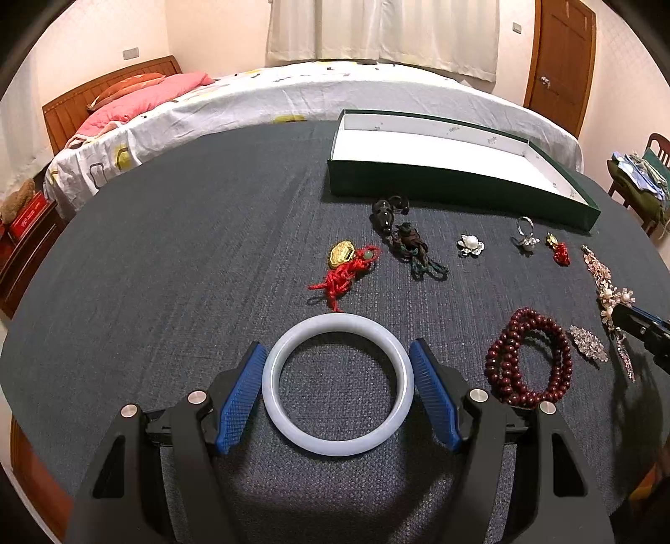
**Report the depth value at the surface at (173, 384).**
That's 4.5 in.

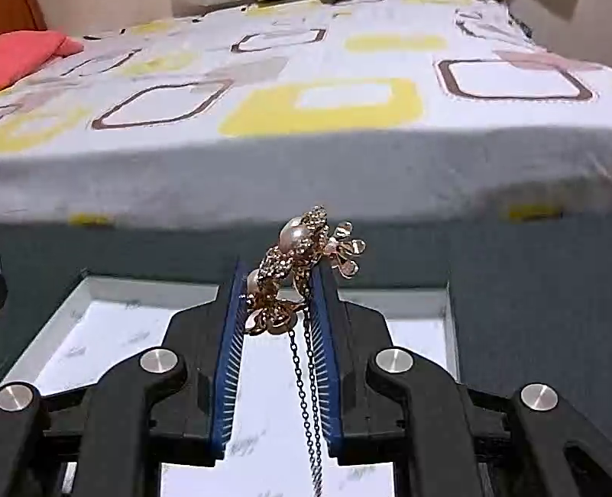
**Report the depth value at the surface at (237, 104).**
That's 26.2 in.

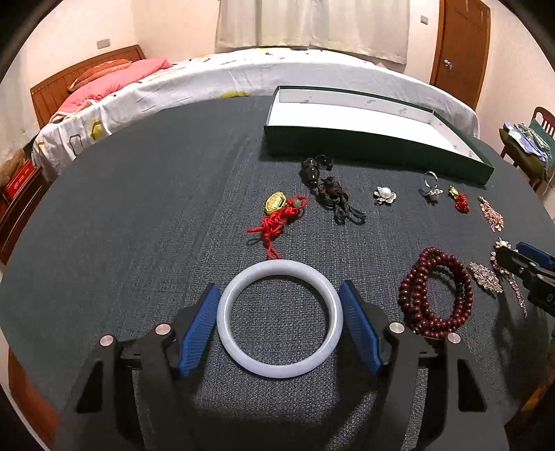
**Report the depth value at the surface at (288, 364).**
That's 3.8 in.

